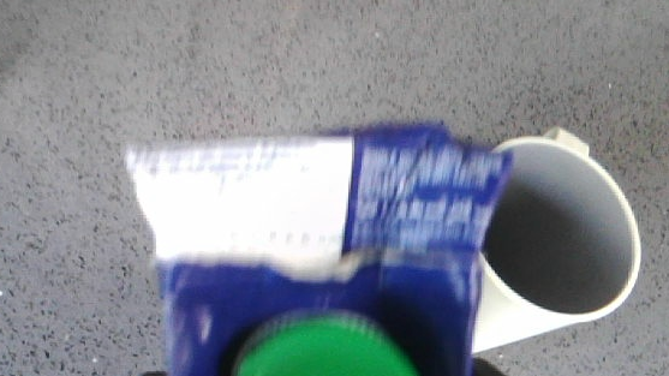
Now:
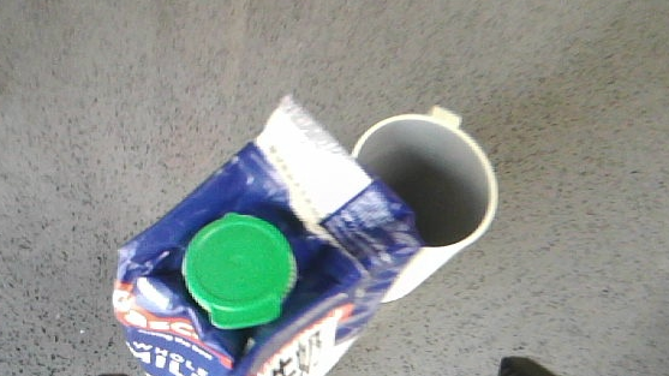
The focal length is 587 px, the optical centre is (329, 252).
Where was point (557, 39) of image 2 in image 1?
[664, 59]
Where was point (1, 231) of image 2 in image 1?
[6, 223]
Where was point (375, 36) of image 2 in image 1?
[461, 33]
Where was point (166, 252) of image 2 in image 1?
moved
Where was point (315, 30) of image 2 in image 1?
[394, 18]
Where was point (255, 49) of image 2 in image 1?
[324, 33]
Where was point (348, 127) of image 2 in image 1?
hidden
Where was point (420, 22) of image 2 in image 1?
[513, 22]
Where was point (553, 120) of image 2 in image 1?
[657, 152]
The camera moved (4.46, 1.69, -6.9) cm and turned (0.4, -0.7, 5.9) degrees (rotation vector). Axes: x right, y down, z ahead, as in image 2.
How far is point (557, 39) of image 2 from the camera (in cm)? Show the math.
In image 1: (664, 59)
Lens distortion: small
Corrected for the turn = (664, 59) rotated by (-0.4, 0.7, -5.9) degrees = (651, 28)
Disparity in x = 651 - 557 = 94 px
Pixels from centre = 651 - 329 = 322 px
Depth = (focal length × move right - pixels from centre × move ahead) / disparity = (587 × 4.46 - 322 × (-6.9)) / 94 = (2618.02 - (-2221.8)) / 94 = 4839.82 / 94 = 51.5 cm
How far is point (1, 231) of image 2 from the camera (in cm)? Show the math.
In image 1: (6, 223)
Lens distortion: small
Corrected for the turn = (6, 223) rotated by (-0.4, 0.7, -5.9) degrees = (14, 260)
Disparity in y = 260 - 231 = 29 px
Pixels from centre = 260 - 252 = 8 px
Depth = (focal length × move down - pixels from centre × move ahead) / disparity = (587 × 1.69 - 8 × (-6.9)) / 29 = (992.03 - (-55.2)) / 29 = 1047.23 / 29 = 36.1 cm
